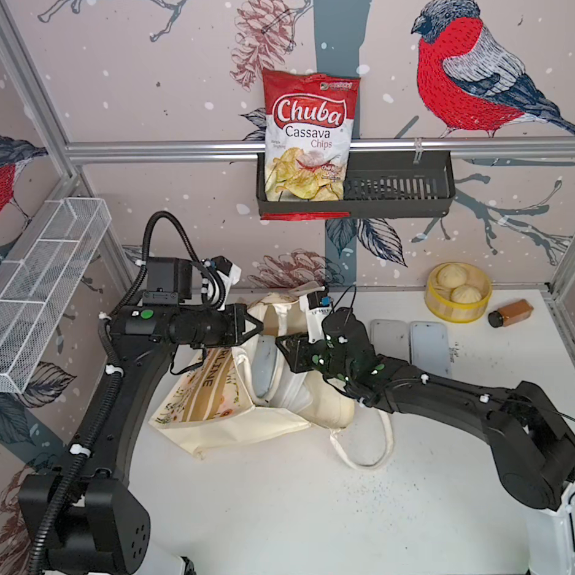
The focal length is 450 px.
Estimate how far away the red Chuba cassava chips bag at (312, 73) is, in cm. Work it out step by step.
Opposite edges: (263, 68), (360, 78)
Actual size ~ 18.3 cm
Apparent size = sqrt((360 - 263)**2 + (78 - 68)**2) = 98 px
Depth = focal length * actual size / apparent size = 450 * 18.3 / 98 = 84.0 cm
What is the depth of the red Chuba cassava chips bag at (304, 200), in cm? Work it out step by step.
Opposite edges: (266, 200), (342, 201)
Actual size ~ 15.7 cm
Apparent size = sqrt((342 - 266)**2 + (201 - 200)**2) = 76 px
Depth = focal length * actual size / apparent size = 450 * 15.7 / 76 = 93.0 cm
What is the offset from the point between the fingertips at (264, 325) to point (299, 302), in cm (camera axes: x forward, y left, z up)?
1.9, -6.1, 4.2
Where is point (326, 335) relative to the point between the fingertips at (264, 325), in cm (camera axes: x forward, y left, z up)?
-9.3, -11.0, -1.6
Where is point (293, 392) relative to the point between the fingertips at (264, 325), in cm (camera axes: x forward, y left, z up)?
11.6, -4.5, -13.6
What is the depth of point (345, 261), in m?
1.22
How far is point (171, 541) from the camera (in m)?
0.84
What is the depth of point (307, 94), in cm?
83.2
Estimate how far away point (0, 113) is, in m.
0.79
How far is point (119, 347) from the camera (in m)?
0.54
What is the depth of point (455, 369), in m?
1.04
